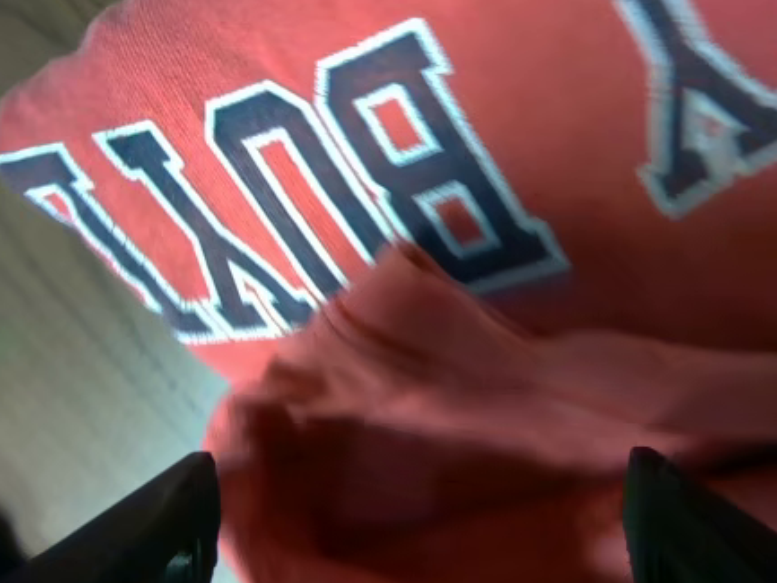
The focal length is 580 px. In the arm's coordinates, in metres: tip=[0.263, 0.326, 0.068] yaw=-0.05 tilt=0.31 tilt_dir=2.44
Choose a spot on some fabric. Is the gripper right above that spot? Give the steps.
Fabric: at (427, 438)
Going straight down, the gripper lands at: (450, 418)
Offset right in the picture ~ -0.006 m
Offset up in the picture ~ -0.006 m
Picture right, in the arm's axes = (cos(yaw), sin(yaw)) = (cos(-0.05), sin(-0.05)) = (0.999, -0.050)
Picture up, in the arm's axes = (-sin(yaw), cos(yaw)) = (0.050, 0.999)
Move = offset right * picture right + offset up * picture up = -0.006 * (0.999, -0.050) + (-0.006) * (0.050, 0.999) = (-0.006, -0.006) m
Goal = tip + move = (0.263, 0.326) + (-0.006, -0.006) = (0.257, 0.320) m
Distance to move = sqrt((-0.006)**2 + (-0.006)**2) = 0.008 m
Lined up (within 0.02 m)? 0.008 < 0.02, so yes
